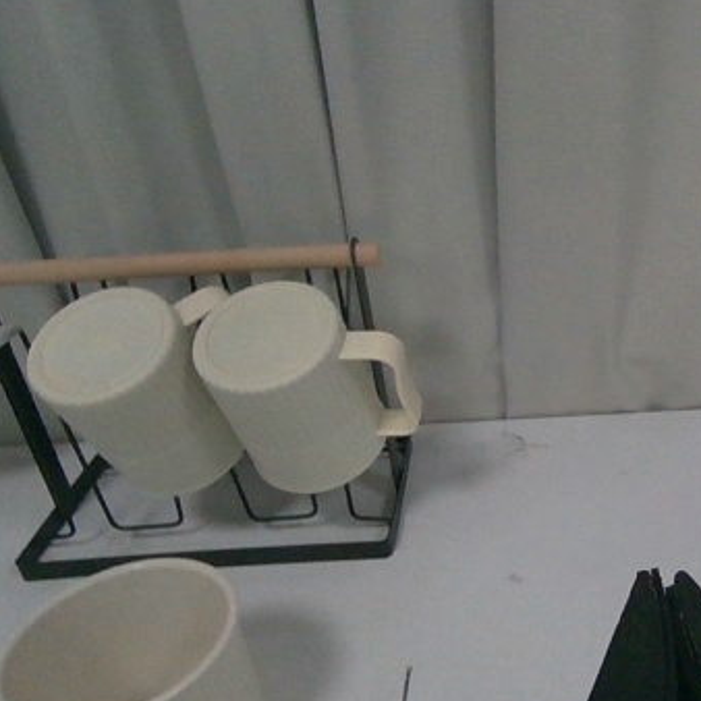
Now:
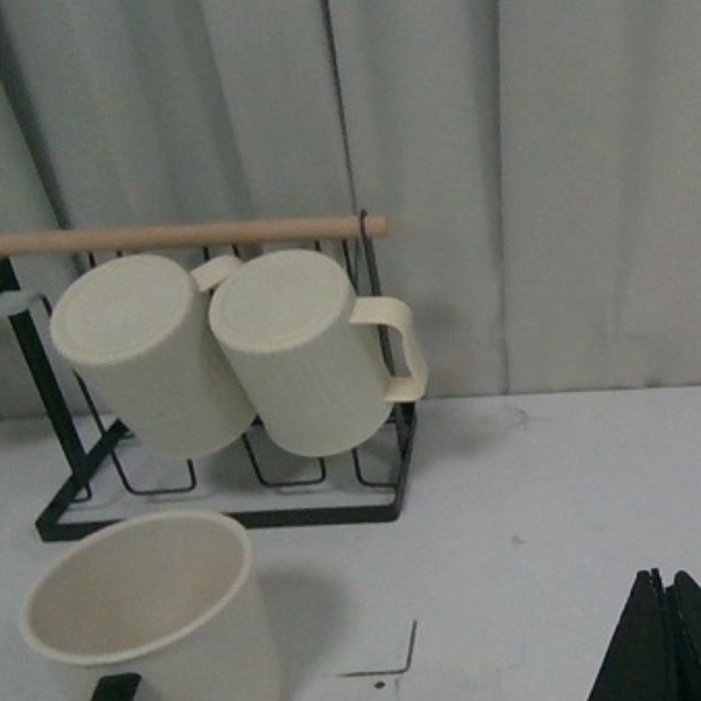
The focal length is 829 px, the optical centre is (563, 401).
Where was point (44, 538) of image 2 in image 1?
[25, 576]
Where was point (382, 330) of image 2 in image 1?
[374, 365]
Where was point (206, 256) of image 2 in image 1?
[192, 285]
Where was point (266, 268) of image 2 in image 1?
[252, 302]
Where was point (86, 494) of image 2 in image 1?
[69, 529]
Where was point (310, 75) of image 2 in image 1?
[297, 98]
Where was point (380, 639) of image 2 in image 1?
[373, 688]
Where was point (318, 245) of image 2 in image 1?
[308, 275]
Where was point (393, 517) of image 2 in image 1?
[386, 553]
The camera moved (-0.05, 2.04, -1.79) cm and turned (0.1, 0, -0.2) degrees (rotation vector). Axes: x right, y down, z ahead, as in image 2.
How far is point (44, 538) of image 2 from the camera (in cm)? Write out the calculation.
Same point in image 1: (25, 576)
Lens distortion: small
Without the rotation = (25, 576) rotated by (-0.1, 0, 0.2) degrees = (24, 576)
Shift in y = 576 - 538 = 38 px
Pixels from centre = 576 - 401 = 175 px
Depth = (focal length · move down - pixels from centre · move ahead) / shift = (829 · 2.04 - 175 · (-1.79)) / 38 = (1691.16 - (-313.25)) / 38 = 2004.41 / 38 = 52.7 cm
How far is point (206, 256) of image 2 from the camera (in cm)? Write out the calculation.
Same point in image 1: (192, 285)
Lens distortion: small
Without the rotation = (192, 285) rotated by (-0.1, 0, 0.2) degrees = (192, 285)
Shift in y = 285 - 256 = 29 px
Pixels from centre = 285 - 401 = -116 px
Depth = (focal length · move down - pixels from centre · move ahead) / shift = (829 · 2.04 - (-116) · (-1.79)) / 29 = (1691.16 - 207.64) / 29 = 1483.52 / 29 = 51.2 cm
